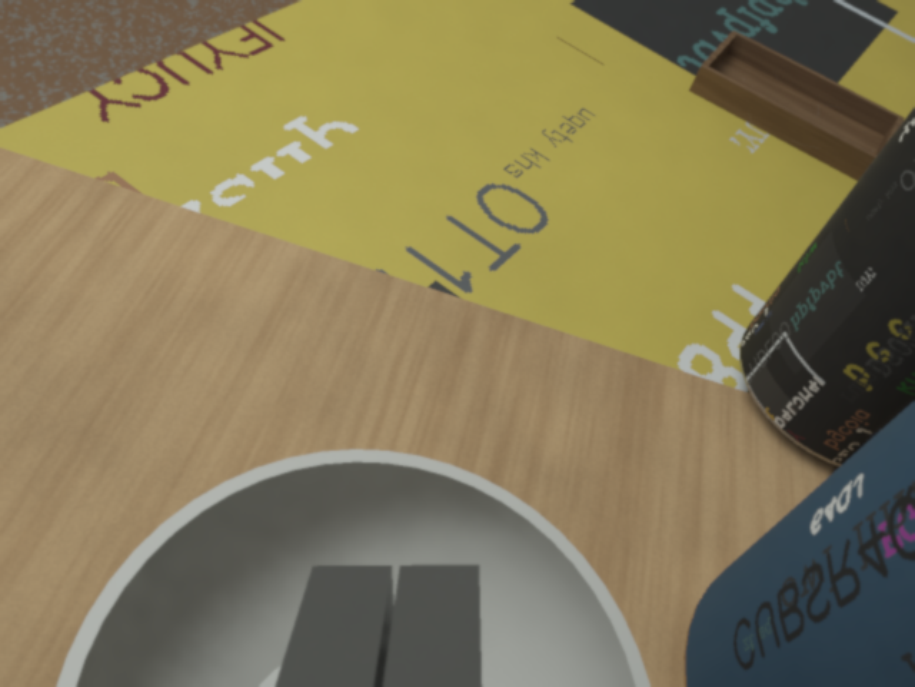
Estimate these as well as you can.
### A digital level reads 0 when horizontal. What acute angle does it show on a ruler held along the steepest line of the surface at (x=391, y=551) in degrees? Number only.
51

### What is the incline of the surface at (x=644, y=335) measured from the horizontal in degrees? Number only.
0

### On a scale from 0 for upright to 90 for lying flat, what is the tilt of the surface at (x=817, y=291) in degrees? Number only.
0

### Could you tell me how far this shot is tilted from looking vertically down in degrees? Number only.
41

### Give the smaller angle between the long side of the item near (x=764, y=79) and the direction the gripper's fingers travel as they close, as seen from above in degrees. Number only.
33

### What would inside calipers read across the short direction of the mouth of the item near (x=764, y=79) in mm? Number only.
33

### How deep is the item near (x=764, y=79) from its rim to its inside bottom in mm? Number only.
8

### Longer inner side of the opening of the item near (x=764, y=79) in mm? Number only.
67

